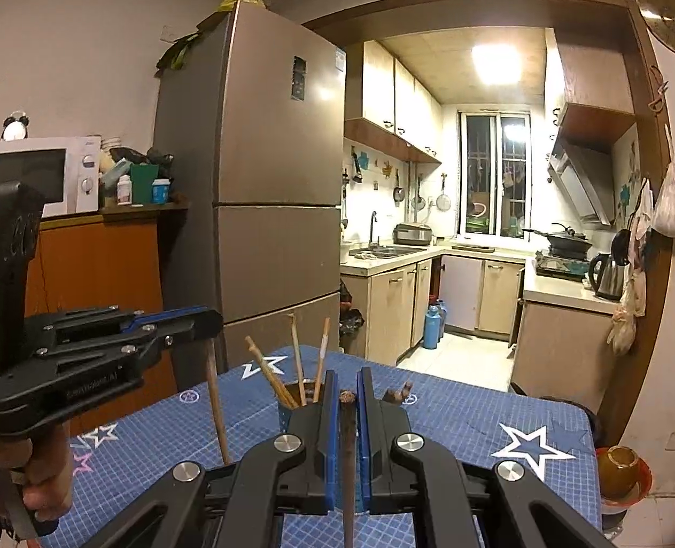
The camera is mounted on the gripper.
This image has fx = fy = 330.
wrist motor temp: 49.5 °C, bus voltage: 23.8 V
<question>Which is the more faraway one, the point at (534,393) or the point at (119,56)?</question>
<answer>The point at (534,393).</answer>
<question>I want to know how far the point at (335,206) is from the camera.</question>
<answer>128 cm.</answer>
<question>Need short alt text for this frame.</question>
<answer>Grippers hold thin sticks over a cloth-covered table, with a home kitchen in the background.</answer>
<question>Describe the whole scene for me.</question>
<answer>A black gripper is working over a table, with a second hand-held gripper coming in from the left and several thin sticks around them. Behind the table are a large refrigerator and a microwave on a cabinet. Further back is a narrow kitchen with pale cupboards, a sink, a stove and a window.</answer>
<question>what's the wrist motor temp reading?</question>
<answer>The wrist motor temp is 49.5 °C.</answer>
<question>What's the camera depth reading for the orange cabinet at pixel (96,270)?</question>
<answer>79 cm.</answer>
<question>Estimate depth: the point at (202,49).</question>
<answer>90 cm.</answer>
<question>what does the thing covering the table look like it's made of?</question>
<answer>It looks like fabric, probably a woven cloth.</answer>
